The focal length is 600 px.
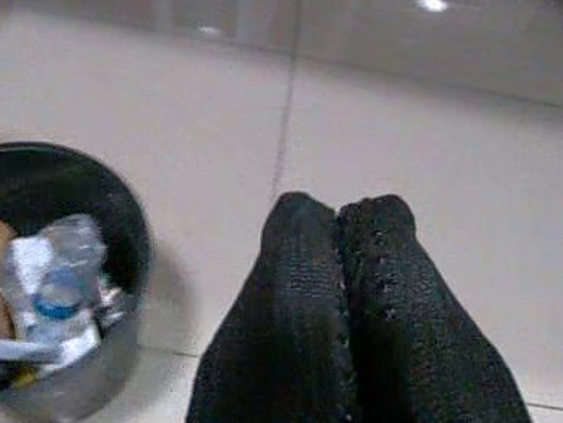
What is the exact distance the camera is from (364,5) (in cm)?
111.2

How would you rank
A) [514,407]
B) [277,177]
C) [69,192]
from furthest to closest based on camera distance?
[277,177] → [69,192] → [514,407]

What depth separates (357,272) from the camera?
0.073 metres

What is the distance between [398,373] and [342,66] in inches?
39.64

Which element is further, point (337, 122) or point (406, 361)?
point (337, 122)

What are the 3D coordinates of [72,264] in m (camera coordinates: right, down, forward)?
(-0.225, 0.057, 0.654)

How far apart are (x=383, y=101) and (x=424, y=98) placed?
7.4 cm

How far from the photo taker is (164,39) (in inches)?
39.58

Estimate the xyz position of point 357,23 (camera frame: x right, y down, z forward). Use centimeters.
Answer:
(13.8, -34.7, 108.4)

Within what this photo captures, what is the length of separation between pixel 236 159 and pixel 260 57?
0.702 ft

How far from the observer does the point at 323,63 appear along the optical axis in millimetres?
1026

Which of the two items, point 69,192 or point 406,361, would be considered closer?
point 406,361

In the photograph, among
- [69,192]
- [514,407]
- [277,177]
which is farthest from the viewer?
[277,177]

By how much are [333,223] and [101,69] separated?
949mm

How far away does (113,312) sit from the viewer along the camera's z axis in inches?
27.31

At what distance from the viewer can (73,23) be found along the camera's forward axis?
997mm

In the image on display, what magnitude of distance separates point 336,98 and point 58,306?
21.87 inches

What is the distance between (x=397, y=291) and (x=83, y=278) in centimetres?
64.2

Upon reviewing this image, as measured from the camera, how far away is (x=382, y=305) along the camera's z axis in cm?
6.8

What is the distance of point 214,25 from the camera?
1.036 m

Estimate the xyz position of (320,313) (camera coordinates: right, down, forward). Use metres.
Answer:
(0.004, 0.011, 0.063)

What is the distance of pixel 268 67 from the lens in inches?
39.54
